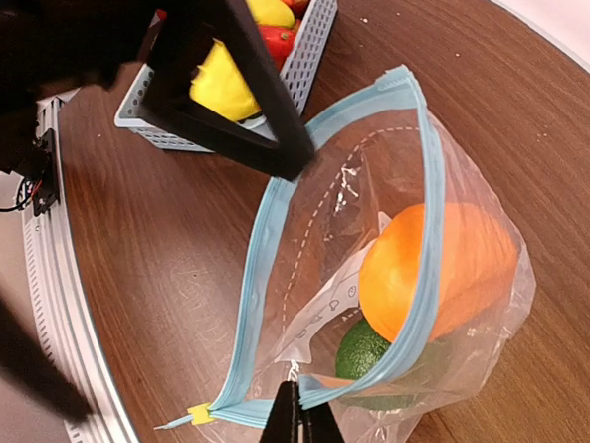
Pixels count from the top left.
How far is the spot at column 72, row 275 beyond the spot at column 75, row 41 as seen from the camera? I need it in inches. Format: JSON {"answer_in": 12.8}
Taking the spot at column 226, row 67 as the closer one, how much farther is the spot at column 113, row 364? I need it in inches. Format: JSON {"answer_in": 4.0}
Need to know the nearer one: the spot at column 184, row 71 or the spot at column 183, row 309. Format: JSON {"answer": "spot at column 184, row 71"}
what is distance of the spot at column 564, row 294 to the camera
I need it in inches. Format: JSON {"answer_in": 9.2}
